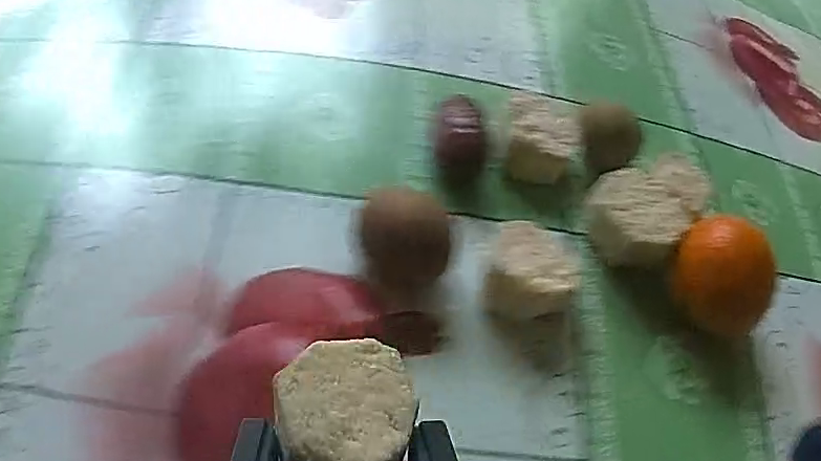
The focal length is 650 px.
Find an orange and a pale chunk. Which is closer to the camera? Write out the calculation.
Orange: pixel (722, 279), depth ~ 14.9 cm
Pale chunk: pixel (344, 397), depth ~ 11.3 cm
Comparison: 11.3 < 14.9
Closer to the camera: pale chunk
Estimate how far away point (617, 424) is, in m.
0.149
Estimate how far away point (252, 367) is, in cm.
14.7
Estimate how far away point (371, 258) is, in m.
0.156
